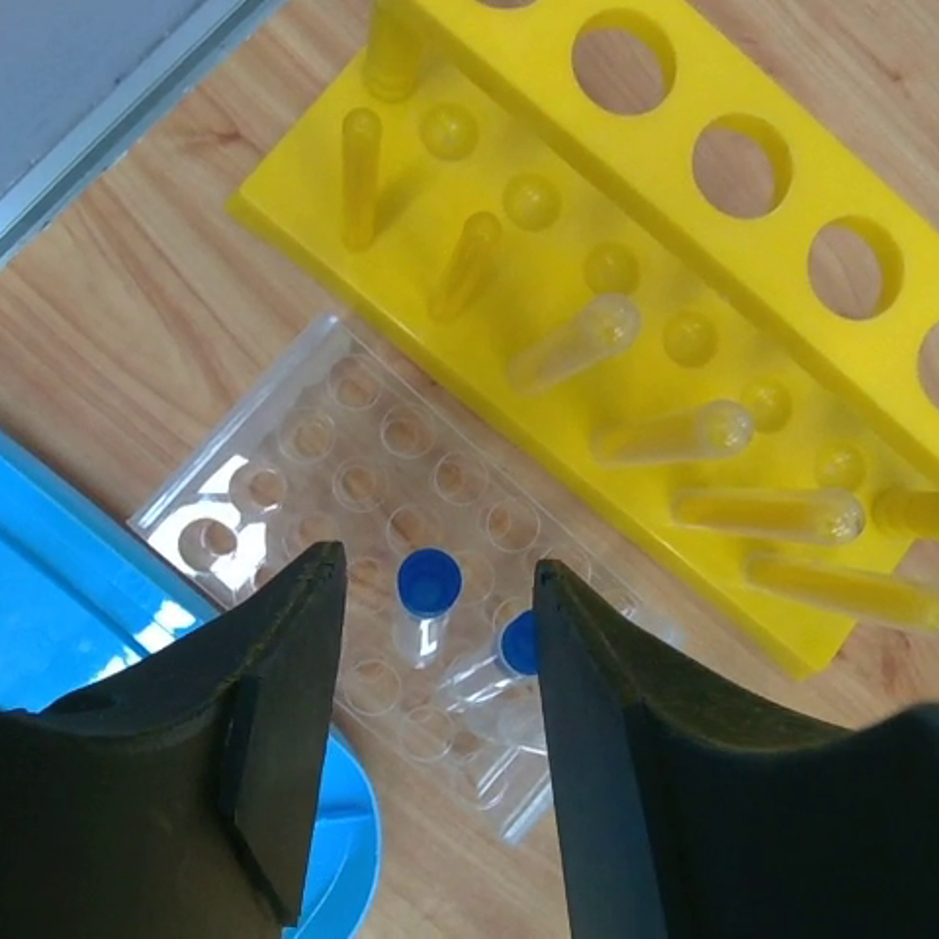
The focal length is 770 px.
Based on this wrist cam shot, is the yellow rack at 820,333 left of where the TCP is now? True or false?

False.

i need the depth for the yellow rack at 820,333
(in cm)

15.5

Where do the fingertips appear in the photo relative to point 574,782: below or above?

Above.

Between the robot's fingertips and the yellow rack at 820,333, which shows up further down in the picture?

The robot's fingertips.

